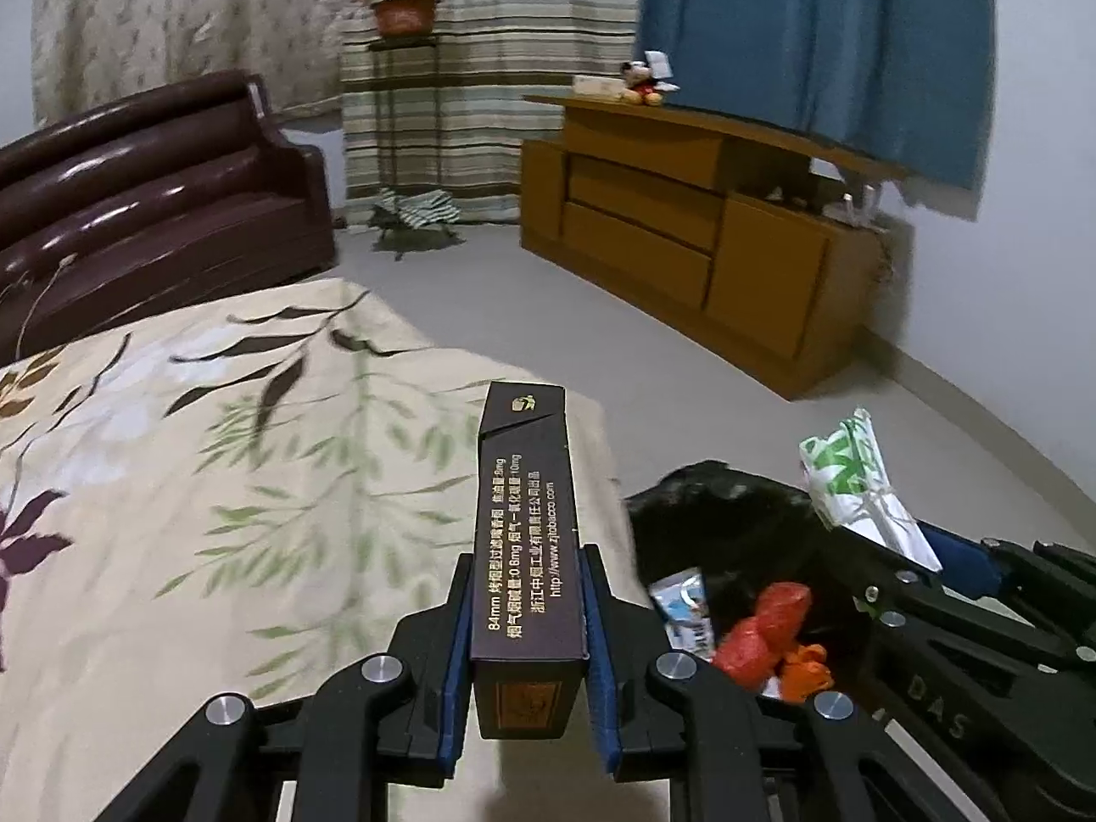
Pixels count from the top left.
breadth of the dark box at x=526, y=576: 0.021 meters
